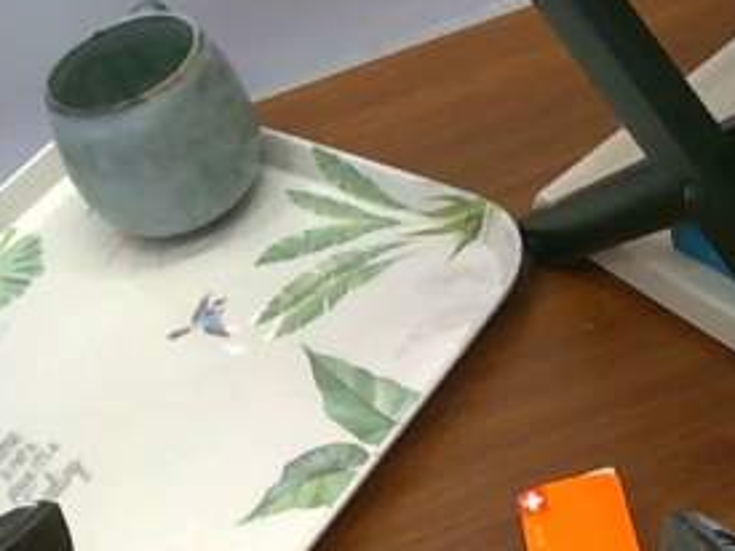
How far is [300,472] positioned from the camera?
0.420 meters

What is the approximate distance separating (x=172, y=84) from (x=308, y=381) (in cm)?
14.8

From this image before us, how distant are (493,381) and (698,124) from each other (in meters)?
0.161

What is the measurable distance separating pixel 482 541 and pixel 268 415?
0.370 feet

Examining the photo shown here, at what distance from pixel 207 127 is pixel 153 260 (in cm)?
7.9

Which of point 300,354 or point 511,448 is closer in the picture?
point 511,448

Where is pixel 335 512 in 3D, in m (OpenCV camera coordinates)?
(-0.012, 0.090, 0.390)

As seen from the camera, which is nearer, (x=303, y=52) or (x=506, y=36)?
(x=506, y=36)

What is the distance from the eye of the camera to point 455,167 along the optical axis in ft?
1.740

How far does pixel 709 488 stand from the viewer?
37.1 centimetres

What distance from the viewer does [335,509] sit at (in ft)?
1.279

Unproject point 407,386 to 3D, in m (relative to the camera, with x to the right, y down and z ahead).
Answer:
(0.017, 0.047, 0.435)

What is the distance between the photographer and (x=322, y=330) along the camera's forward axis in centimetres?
47.1

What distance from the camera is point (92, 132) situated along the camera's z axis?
1.584 ft

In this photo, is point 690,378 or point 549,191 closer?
point 690,378

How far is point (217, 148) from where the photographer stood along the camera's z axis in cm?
50.5

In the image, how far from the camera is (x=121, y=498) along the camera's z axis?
43.4cm

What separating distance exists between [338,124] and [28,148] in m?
0.202

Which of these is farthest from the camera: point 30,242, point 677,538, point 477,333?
point 30,242

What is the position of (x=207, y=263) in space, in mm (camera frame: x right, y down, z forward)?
(-79, -5, 522)

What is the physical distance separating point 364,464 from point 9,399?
19.2 centimetres

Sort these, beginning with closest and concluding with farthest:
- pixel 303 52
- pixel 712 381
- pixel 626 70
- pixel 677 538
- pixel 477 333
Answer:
pixel 677 538 → pixel 626 70 → pixel 712 381 → pixel 477 333 → pixel 303 52

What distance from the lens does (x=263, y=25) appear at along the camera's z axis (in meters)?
0.626
